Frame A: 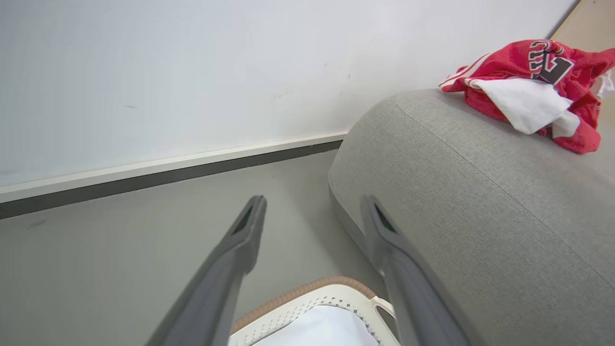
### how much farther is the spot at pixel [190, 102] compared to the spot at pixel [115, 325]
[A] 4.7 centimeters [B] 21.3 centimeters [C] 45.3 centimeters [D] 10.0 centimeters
D

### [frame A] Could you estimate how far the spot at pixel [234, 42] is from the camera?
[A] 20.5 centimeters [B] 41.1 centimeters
B

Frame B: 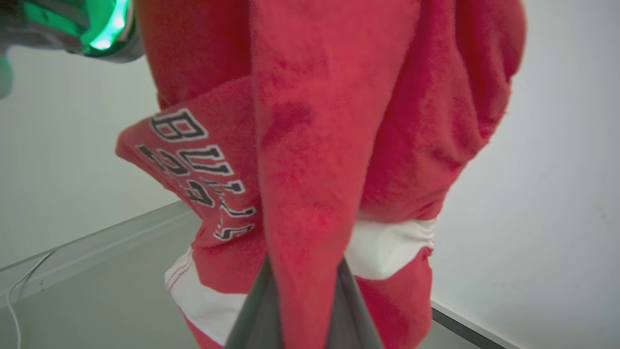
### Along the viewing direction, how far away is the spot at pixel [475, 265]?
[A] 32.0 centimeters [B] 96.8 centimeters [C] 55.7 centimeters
C

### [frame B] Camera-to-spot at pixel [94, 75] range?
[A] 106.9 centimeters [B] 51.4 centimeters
B

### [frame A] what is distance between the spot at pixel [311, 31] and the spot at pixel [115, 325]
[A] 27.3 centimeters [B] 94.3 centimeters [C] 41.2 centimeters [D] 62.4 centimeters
D

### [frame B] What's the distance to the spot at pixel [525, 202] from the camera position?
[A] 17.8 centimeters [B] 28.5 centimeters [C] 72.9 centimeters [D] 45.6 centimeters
D

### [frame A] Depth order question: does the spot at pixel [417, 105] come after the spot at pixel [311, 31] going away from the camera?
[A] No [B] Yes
A

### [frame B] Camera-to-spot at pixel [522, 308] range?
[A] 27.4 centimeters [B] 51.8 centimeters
B

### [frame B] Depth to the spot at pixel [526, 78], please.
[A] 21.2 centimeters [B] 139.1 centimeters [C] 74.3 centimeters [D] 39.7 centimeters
D

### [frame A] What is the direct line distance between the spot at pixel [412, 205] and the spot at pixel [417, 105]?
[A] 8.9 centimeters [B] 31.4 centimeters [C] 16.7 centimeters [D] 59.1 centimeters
C

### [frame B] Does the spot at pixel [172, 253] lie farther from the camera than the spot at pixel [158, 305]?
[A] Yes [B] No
A

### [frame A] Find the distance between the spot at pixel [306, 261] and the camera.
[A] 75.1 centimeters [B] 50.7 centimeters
B

